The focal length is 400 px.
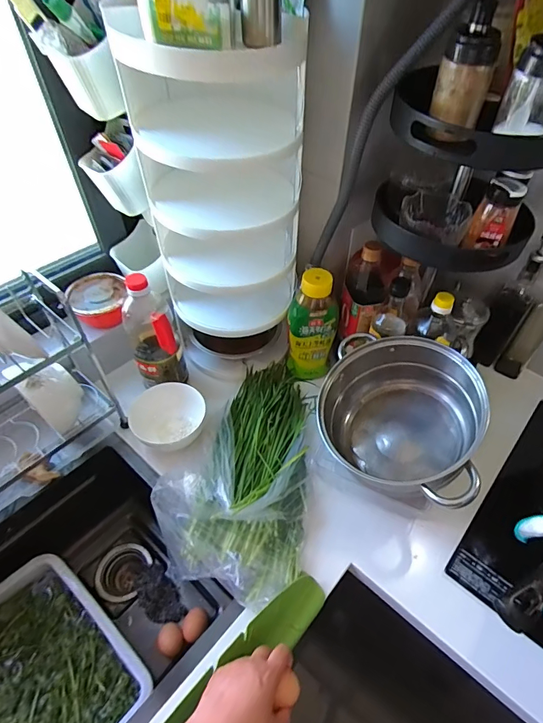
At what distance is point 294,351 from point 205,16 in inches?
19.73

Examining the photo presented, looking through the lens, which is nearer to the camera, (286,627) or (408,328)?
(286,627)

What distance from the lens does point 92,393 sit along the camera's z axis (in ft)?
2.52

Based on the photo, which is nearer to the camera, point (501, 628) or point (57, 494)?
point (501, 628)

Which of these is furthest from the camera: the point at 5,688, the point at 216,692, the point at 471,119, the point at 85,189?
the point at 85,189

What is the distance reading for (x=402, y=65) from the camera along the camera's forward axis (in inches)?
20.81

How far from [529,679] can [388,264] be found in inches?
26.20

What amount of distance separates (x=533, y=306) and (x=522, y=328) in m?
0.06

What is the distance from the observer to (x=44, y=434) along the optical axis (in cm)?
67.8

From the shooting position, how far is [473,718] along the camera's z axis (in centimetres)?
100.1

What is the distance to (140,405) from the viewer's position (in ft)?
2.41

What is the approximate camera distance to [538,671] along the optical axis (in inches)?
20.59

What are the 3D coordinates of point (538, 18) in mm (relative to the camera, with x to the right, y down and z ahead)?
(333, -425, 506)

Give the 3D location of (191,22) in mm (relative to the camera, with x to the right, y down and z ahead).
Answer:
(-78, -340, 434)

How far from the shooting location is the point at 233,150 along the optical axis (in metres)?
0.68

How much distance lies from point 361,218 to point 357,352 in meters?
0.27

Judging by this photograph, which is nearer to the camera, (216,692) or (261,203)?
(216,692)

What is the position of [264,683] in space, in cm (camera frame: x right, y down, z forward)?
(-0.8, 34.9, 41.9)

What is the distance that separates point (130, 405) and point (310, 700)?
75.43 inches

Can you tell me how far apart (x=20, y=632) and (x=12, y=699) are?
0.284 feet

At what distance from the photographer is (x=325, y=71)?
580 mm

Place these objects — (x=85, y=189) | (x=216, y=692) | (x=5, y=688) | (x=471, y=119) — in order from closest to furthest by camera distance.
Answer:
(x=216, y=692) → (x=471, y=119) → (x=5, y=688) → (x=85, y=189)

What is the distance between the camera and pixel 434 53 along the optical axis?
51.6 centimetres
